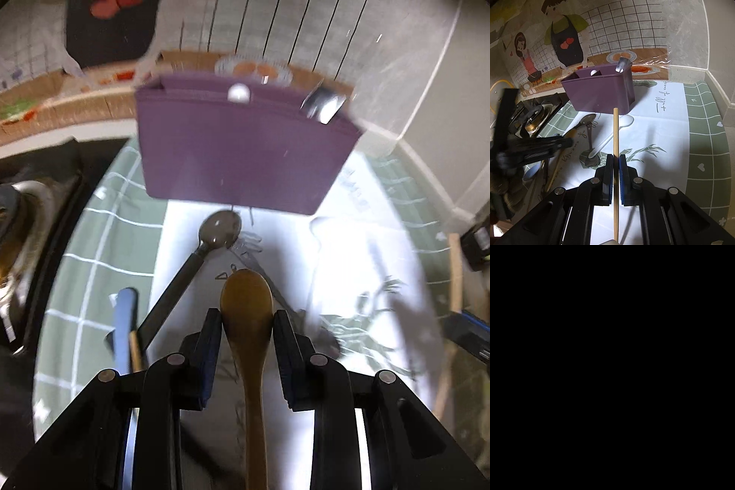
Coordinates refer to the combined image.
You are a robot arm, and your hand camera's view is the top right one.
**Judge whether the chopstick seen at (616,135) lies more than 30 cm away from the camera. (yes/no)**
No.

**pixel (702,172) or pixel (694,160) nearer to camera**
Pixel (702,172).

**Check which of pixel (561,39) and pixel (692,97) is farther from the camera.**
Pixel (561,39).

